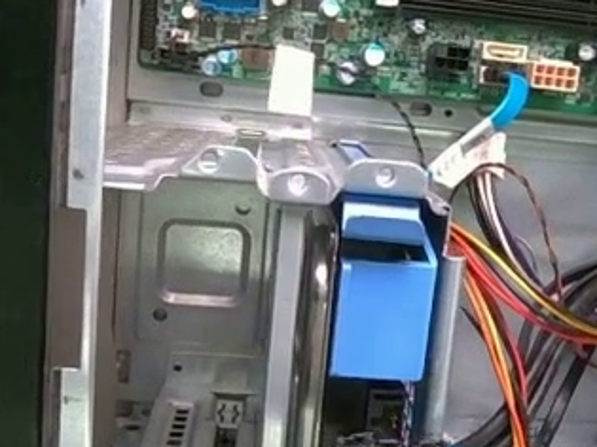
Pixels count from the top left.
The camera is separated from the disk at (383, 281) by 16 cm.
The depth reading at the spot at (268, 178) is 16 cm.
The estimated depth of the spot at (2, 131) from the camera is 14 cm.
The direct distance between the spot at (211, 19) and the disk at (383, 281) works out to 16 cm.
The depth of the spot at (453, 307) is 18 cm.
